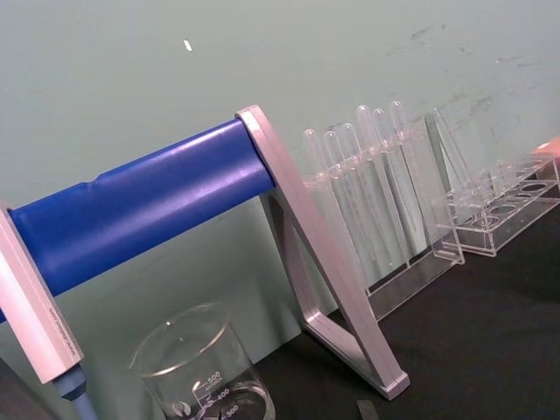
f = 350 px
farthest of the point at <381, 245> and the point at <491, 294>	The point at <381, 245>.
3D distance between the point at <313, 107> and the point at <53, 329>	15.9 inches.
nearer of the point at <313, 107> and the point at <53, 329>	The point at <53, 329>.
